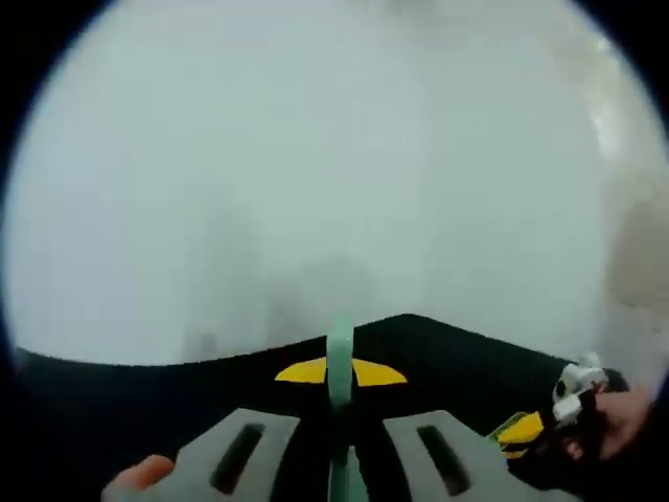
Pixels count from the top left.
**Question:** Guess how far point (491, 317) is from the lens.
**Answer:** About 17.6 inches

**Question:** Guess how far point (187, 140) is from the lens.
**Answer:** About 9.6 inches

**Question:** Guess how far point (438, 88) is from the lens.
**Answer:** About 20.0 inches

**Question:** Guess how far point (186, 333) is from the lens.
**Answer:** About 11.3 inches

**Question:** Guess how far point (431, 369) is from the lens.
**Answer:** About 13.3 inches

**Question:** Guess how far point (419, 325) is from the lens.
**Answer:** About 21.1 inches

